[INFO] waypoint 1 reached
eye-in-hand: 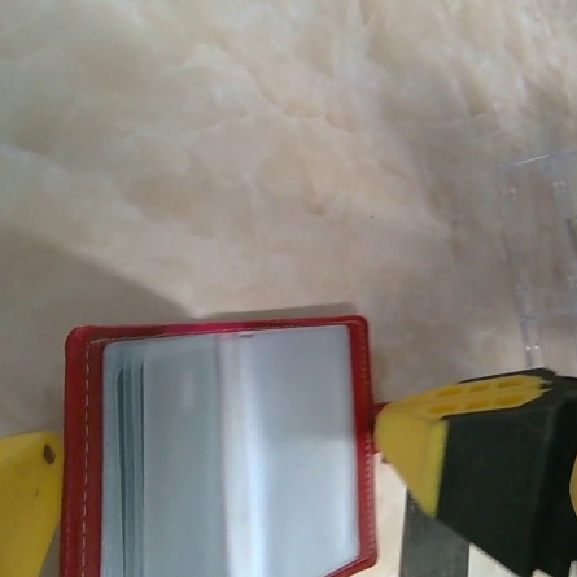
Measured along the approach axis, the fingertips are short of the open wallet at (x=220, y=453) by 2.2 in.
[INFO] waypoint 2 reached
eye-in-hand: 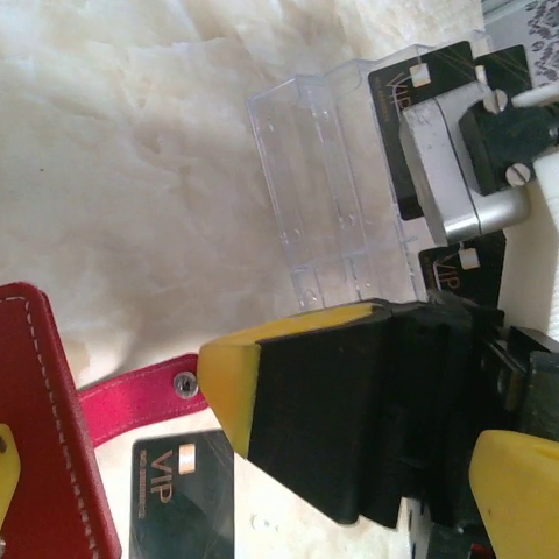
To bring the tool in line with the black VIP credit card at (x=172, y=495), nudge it left.
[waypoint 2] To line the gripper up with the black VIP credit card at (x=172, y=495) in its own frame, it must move 3.6 in down.
